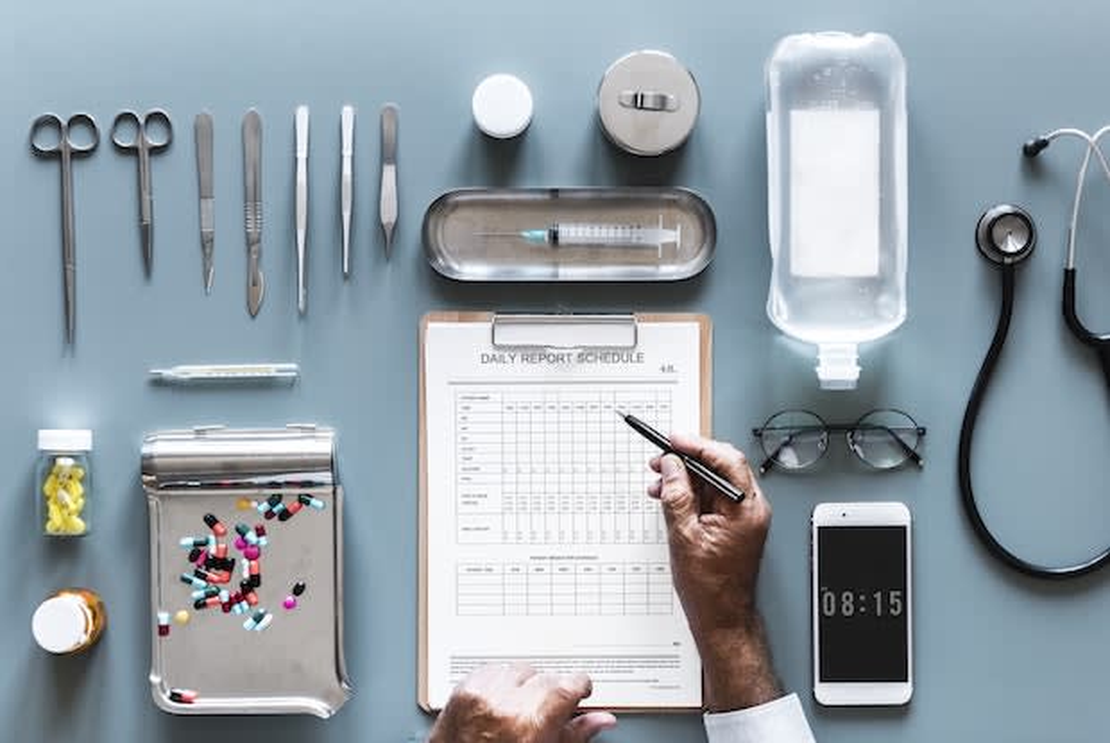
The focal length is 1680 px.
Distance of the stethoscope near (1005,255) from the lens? Judging by eye, the stethoscope near (1005,255) is 4.1 feet from the camera.
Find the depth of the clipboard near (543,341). The z-distance from the camera to the clipboard near (543,341) is 4.1 feet.
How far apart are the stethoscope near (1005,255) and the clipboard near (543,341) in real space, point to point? Between the stethoscope near (1005,255) and the clipboard near (543,341), the distance is 1.2 feet.
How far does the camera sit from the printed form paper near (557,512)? In camera coordinates, the printed form paper near (557,512) has a depth of 4.2 feet.
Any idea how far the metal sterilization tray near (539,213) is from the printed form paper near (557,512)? The printed form paper near (557,512) lies at a distance from the metal sterilization tray near (539,213) of about 0.7 feet.
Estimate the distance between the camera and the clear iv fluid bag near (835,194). The depth of the clear iv fluid bag near (835,194) is 4.0 feet.
